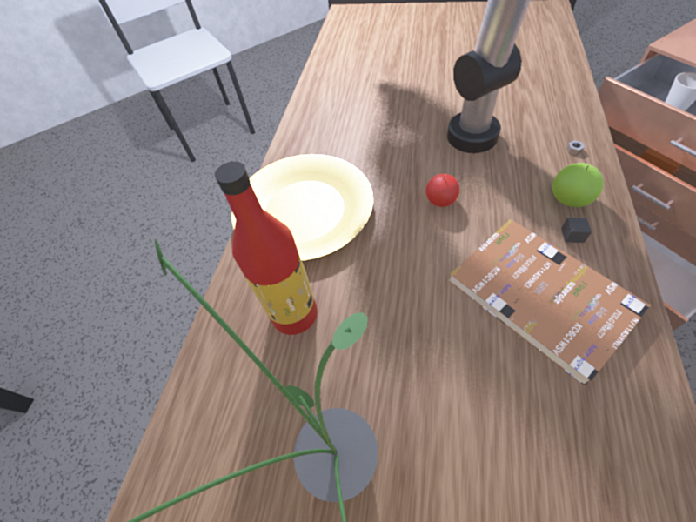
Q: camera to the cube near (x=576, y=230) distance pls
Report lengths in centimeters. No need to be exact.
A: Roughly 62 cm.
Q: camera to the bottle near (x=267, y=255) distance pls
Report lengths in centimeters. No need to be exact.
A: Roughly 43 cm.
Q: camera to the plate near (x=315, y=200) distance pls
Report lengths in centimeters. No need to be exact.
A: Roughly 75 cm.
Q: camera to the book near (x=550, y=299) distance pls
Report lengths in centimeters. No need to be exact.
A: Roughly 56 cm.
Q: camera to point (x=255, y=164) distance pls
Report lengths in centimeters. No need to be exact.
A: Roughly 210 cm.
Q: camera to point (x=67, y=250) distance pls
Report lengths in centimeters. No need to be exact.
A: Roughly 187 cm.
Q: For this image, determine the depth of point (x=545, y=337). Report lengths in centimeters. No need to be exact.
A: Roughly 53 cm.
